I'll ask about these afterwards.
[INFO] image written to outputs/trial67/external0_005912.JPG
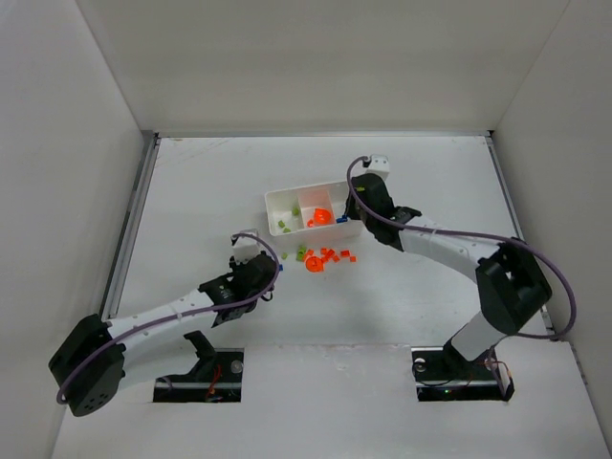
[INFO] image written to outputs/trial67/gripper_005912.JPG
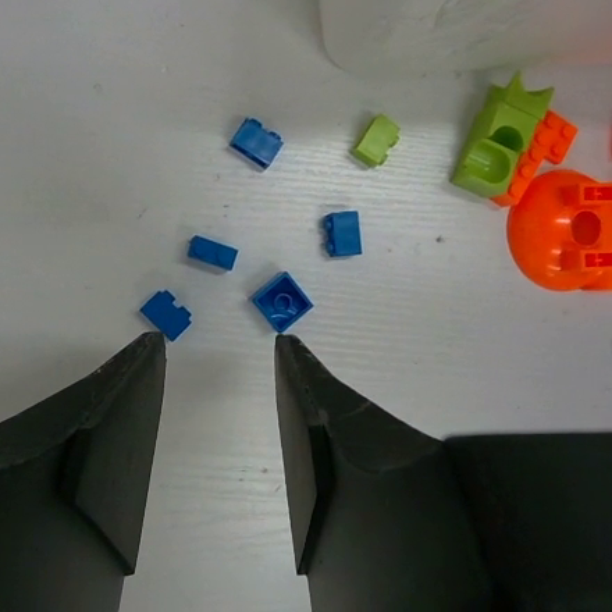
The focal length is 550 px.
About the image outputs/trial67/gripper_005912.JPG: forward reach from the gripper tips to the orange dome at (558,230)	60 millimeters
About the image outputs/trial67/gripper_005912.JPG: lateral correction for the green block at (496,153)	right: 95 millimeters
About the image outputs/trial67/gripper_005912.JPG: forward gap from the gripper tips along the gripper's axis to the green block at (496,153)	78 millimeters
